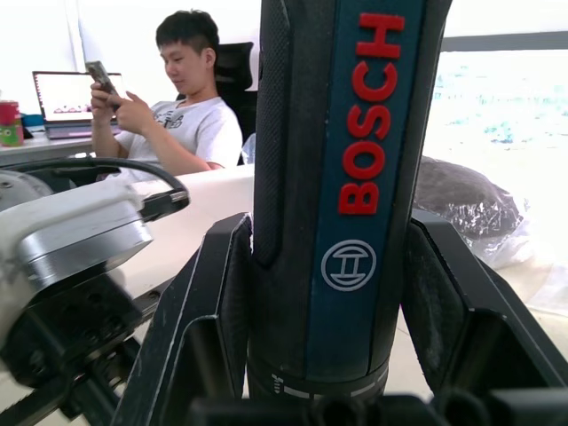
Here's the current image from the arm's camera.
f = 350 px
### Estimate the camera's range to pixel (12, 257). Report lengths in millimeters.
110

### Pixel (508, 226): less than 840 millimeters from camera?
yep

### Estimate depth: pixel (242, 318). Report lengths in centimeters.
7.5

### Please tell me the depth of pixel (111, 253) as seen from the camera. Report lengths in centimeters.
12.4

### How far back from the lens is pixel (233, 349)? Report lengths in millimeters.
66

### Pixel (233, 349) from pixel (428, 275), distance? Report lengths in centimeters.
4.1

